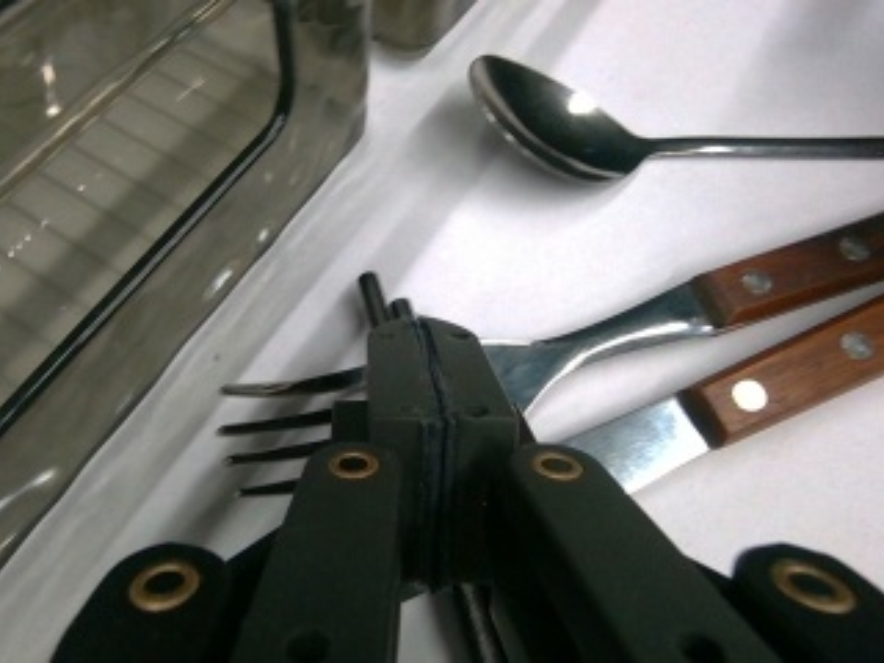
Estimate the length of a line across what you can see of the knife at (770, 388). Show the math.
Physical span: about 1.3 cm
Opposite edges: (755, 356), (784, 419)
Span in pixels = sqrt((784 - 755)^2 + (419 - 356)^2) = 69 px
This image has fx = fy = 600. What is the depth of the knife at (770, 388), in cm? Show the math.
Depth = focal length * physical span / span in pixels = 600 * 1.3 / 69 = 11.3 cm
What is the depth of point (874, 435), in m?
0.124
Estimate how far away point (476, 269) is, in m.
0.137
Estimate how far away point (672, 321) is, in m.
0.127
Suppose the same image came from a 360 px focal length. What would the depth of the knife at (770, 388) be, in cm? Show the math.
Depth = focal length * physical span / span in pixels = 360 * 1.3 / 69 = 6.8 cm
